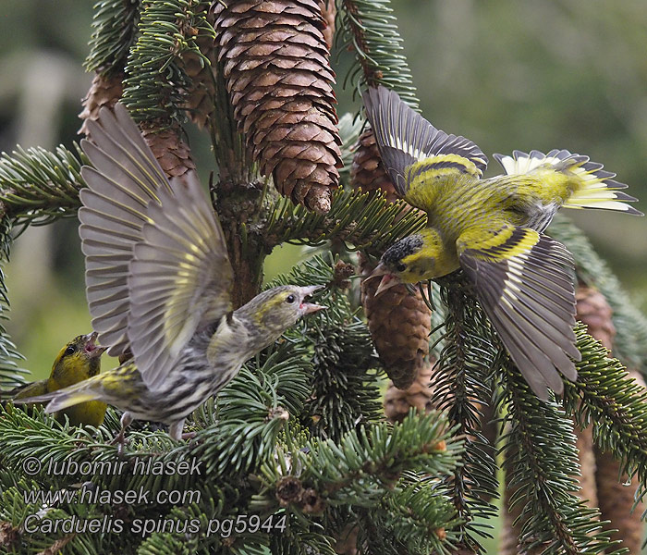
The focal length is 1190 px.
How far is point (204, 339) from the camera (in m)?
0.464
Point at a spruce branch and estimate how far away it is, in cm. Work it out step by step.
Location: (468, 407)
Edges: (458, 277), (479, 551)
Apparent span = sqrt((479 - 458)^2 + (551 - 277)^2) = 275 px
Physical span: about 11.1 cm
Distance = focal length * physical span / apparent span = 1190 * 11.1 / 275 = 48.0 cm
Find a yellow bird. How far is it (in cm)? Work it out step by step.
Location: (492, 231)
Edges: (381, 87), (578, 359)
Apparent span = sqrt((578 - 381)^2 + (359 - 87)^2) = 336 px
Physical span: about 15.0 cm
Distance = focal length * physical span / apparent span = 1190 * 15.0 / 336 = 53.1 cm
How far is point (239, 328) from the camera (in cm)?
46.6
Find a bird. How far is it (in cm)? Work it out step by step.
Location: (163, 286)
Edges: (115, 105), (179, 438)
Apparent span = sqrt((179 - 115)^2 + (438 - 105)^2) = 339 px
Physical span: about 12.6 cm
Distance = focal length * physical span / apparent span = 1190 * 12.6 / 339 = 44.2 cm
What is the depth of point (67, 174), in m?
0.504
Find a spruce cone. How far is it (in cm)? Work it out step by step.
Location: (397, 328)
Edges: (364, 261), (412, 382)
Apparent span = sqrt((412 - 364)^2 + (382 - 261)^2) = 130 px
Physical span: about 5.4 cm
Distance = focal length * physical span / apparent span = 1190 * 5.4 / 130 = 49.4 cm
